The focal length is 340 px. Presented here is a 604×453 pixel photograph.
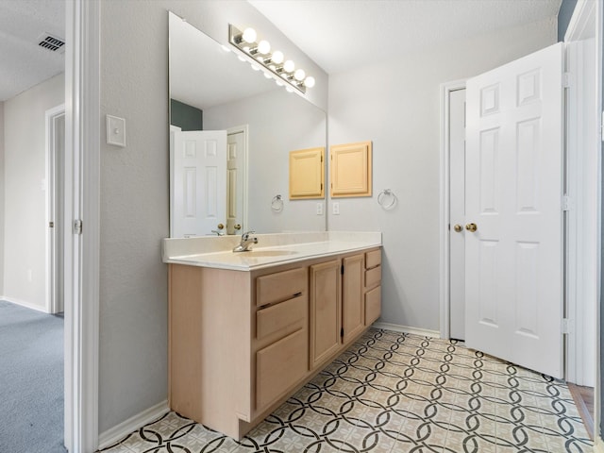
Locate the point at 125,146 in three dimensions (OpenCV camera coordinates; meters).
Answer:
(-0.75, -0.34, 1.43)

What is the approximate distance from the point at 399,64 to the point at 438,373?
2329mm

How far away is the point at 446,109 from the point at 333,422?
7.44ft

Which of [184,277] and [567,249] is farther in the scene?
[567,249]

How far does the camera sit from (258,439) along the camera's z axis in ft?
4.56

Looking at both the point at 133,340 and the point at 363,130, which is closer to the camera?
the point at 133,340

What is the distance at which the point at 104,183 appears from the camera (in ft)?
4.43

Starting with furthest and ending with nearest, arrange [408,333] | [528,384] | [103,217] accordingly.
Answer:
[408,333] → [528,384] → [103,217]

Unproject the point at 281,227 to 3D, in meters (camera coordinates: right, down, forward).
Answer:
(-0.15, 0.01, 2.45)

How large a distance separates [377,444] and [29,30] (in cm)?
338

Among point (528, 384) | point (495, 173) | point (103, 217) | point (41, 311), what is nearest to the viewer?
point (103, 217)

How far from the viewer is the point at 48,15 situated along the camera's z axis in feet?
7.32

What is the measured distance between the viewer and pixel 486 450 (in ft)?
4.31

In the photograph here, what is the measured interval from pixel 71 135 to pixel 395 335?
8.19 ft

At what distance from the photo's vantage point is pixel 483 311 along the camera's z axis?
2.31 meters

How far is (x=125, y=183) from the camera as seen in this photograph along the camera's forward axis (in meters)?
1.43

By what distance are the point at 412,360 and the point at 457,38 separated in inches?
92.2

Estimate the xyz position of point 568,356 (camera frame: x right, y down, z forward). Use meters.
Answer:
(1.53, 0.75, 1.93)

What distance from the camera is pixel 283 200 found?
251cm

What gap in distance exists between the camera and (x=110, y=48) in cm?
137

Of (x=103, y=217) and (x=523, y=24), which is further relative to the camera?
(x=523, y=24)

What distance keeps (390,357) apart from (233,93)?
77.8 inches

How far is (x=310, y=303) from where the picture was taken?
5.63 feet
